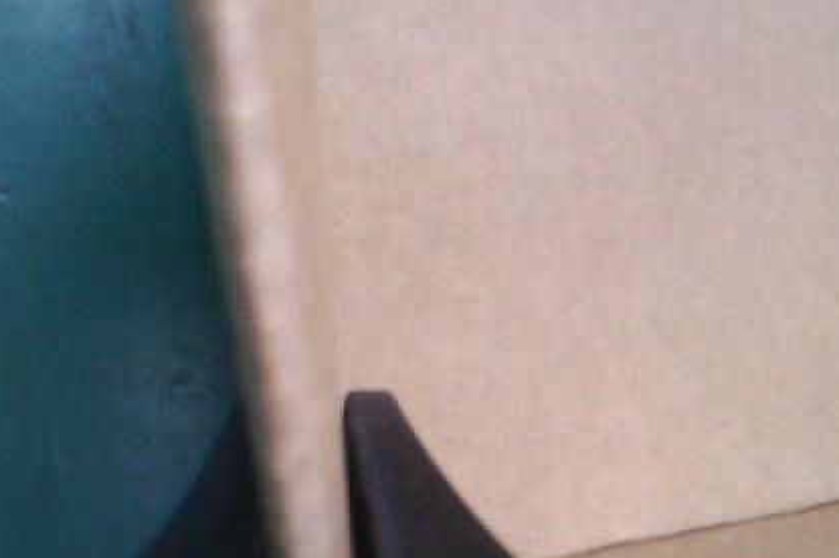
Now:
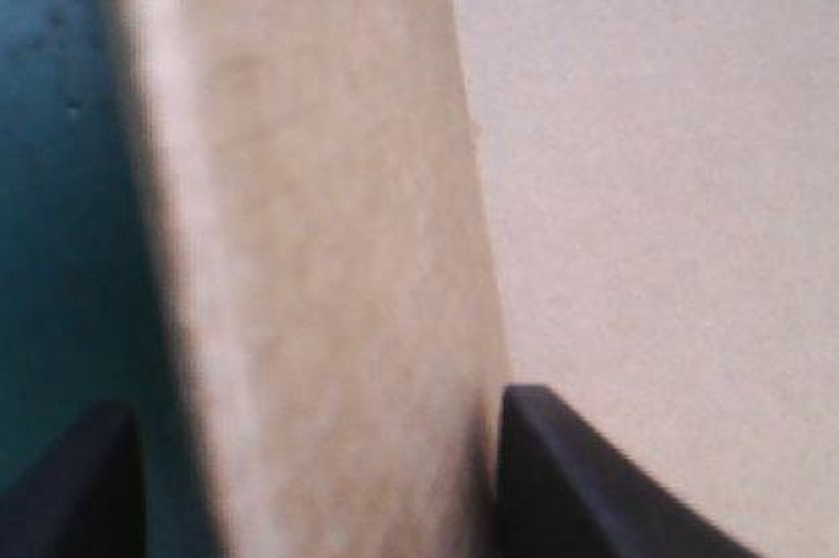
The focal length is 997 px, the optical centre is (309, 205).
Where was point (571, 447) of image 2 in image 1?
on the gripper
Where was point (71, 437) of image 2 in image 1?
on the gripper
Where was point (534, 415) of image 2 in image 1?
on the gripper
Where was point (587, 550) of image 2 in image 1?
on the gripper
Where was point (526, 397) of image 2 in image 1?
on the gripper
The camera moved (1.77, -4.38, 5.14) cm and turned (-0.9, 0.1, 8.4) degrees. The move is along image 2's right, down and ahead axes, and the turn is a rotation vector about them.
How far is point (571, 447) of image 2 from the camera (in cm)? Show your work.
In image 1: it moves with the camera, so can't triangulate
Estimated depth ≈ 9.9 cm
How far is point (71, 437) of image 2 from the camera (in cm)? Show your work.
In image 1: it moves with the camera, so can't triangulate
Estimated depth ≈ 10.5 cm
